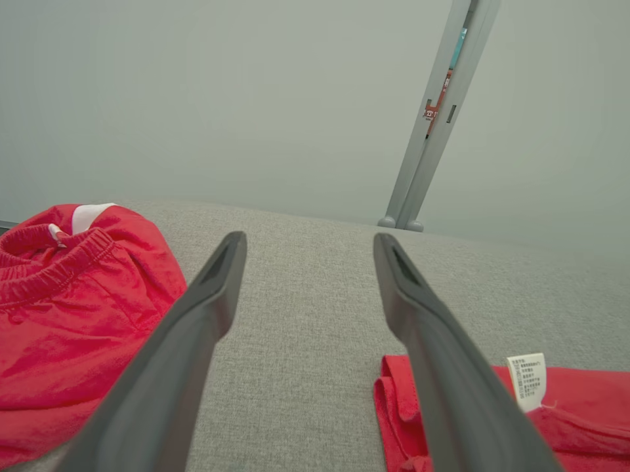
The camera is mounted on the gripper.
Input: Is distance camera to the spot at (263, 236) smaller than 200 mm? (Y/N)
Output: N
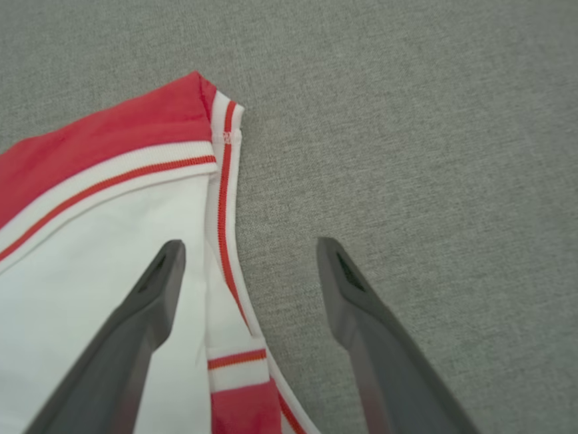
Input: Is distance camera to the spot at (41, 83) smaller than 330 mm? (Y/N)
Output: Y
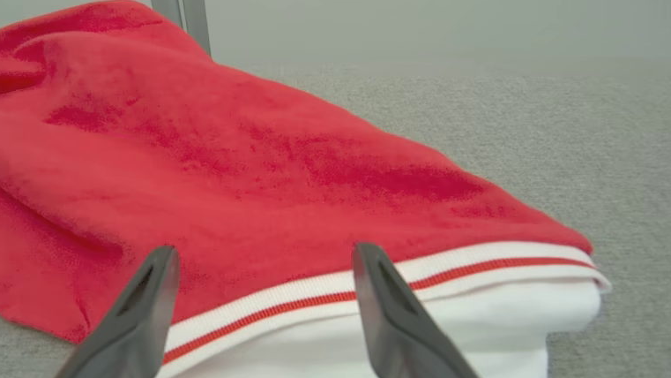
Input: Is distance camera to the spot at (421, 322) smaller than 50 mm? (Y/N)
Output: N
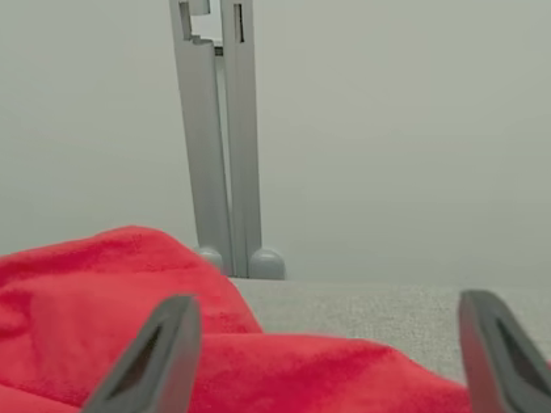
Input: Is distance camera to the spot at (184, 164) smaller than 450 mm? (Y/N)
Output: N
